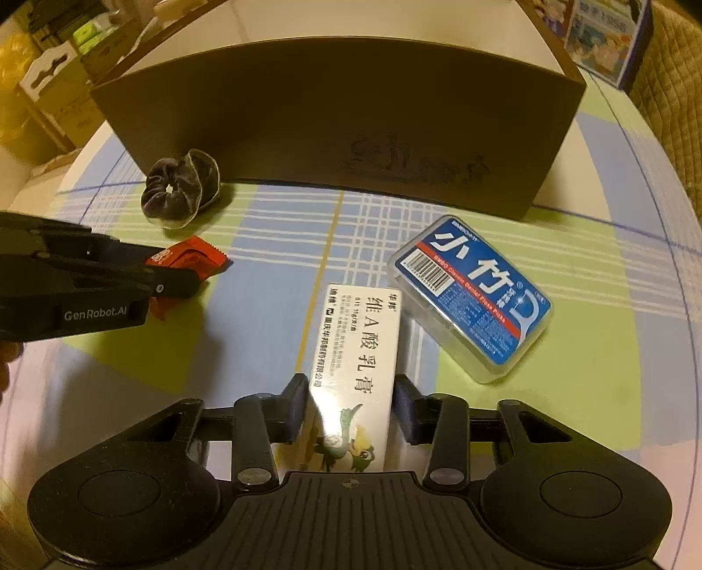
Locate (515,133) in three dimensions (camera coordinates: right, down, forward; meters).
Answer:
(0.089, -0.092, 0.143)

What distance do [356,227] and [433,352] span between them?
3.85 inches

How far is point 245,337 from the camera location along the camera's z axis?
0.191 metres

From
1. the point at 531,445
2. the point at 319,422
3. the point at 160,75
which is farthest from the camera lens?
the point at 160,75

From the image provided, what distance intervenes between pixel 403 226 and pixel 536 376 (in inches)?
5.08

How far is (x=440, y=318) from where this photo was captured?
0.513ft

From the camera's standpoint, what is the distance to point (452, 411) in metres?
0.085

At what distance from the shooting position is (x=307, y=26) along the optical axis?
0.963 ft

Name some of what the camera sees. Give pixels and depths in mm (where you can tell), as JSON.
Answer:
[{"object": "white ointment box", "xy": [357, 351], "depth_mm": 137}, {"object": "big brown box", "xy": [342, 119], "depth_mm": 170}, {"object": "blue-labelled clear floss case", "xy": [473, 298]}]

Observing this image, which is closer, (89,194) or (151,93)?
(151,93)

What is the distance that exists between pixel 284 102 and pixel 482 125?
0.114 metres

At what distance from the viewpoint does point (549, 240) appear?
200mm

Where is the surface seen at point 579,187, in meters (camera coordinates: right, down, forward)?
(0.195, -0.099, 0.217)

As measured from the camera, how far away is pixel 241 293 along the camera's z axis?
0.670ft

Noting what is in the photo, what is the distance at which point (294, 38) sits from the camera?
123 millimetres

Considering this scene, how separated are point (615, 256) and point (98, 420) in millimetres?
403

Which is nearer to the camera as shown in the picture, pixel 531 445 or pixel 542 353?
pixel 531 445

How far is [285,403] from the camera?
0.106 meters
